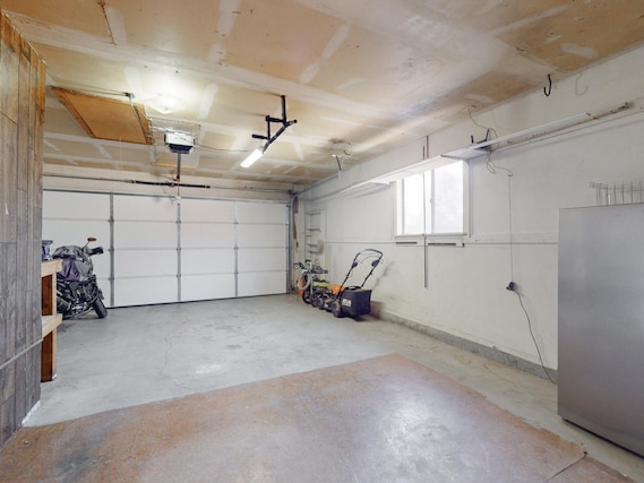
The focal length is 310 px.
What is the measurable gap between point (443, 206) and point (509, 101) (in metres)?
1.41

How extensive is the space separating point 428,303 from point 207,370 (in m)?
2.93

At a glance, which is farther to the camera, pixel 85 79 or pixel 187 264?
pixel 187 264

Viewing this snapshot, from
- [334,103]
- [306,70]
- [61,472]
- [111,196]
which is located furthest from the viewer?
[111,196]

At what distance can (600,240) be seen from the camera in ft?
6.68

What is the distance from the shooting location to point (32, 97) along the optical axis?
86.5 inches

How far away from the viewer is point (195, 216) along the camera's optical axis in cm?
695

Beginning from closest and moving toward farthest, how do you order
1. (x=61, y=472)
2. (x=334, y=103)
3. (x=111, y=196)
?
(x=61, y=472) → (x=334, y=103) → (x=111, y=196)

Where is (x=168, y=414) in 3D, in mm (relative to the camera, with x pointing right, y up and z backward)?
(-1151, -1293, -2269)

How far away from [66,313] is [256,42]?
17.4 feet

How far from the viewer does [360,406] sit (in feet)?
7.83

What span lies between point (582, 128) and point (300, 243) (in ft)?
20.1

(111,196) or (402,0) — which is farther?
(111,196)

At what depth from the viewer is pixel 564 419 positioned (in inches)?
87.3

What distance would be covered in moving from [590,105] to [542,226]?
1074mm

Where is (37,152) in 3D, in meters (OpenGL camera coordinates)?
(-2.13, 0.67, -2.26)

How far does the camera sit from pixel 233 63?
2.49 meters

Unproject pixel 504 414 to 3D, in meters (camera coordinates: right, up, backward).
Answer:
(1.35, -1.28, -2.28)

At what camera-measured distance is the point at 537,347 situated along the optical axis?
2.98 metres

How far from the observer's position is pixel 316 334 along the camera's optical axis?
4315 mm

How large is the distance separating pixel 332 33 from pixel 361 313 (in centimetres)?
399

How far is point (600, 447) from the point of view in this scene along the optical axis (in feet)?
6.38

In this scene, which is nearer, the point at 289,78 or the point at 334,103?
the point at 289,78
